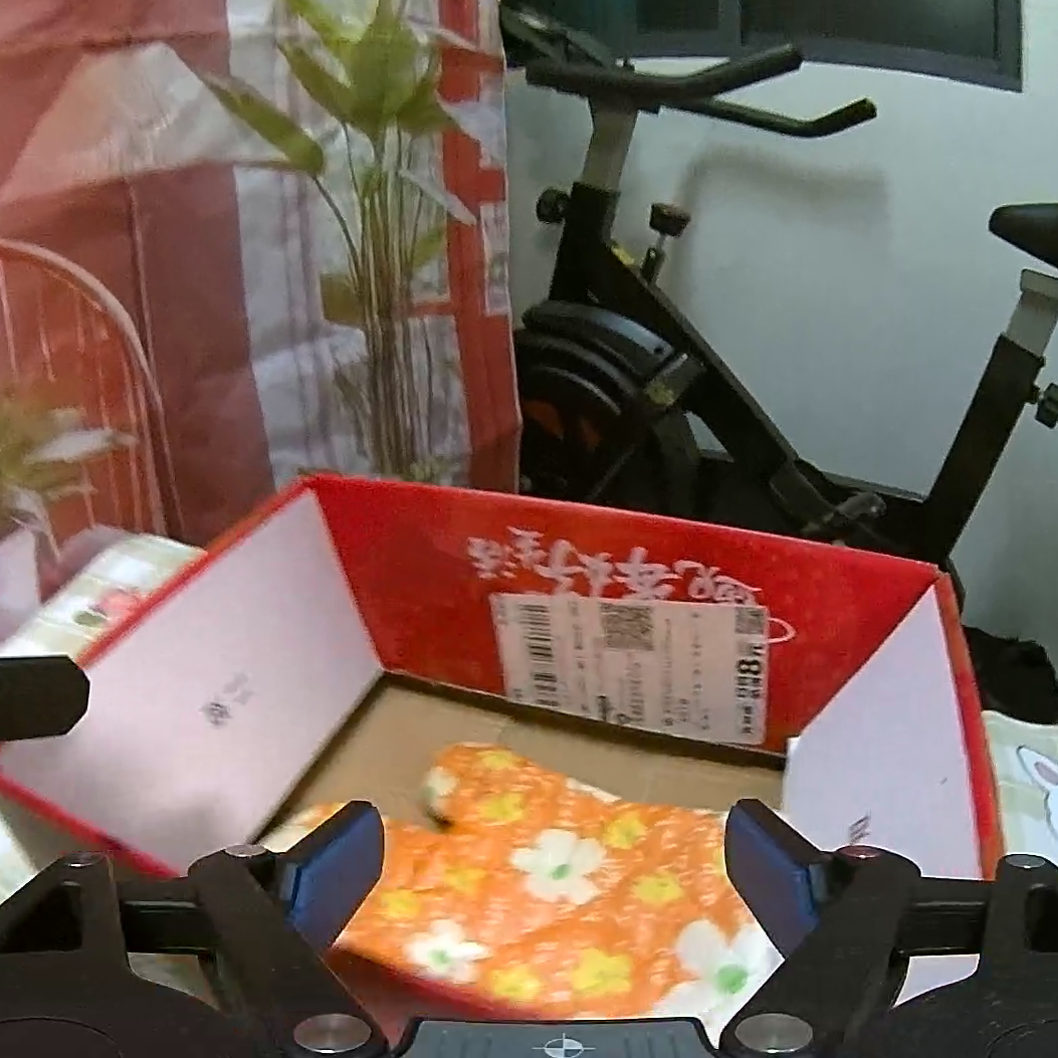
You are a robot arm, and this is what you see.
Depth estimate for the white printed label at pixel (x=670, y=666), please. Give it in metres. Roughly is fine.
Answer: Close to 0.35 m.
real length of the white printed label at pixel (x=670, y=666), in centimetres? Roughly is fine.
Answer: I'd put the white printed label at pixel (x=670, y=666) at 13 cm.
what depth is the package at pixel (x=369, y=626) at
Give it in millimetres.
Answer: Looks like 400 mm.
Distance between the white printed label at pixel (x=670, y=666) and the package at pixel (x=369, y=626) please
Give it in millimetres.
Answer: It comes to 164 mm.
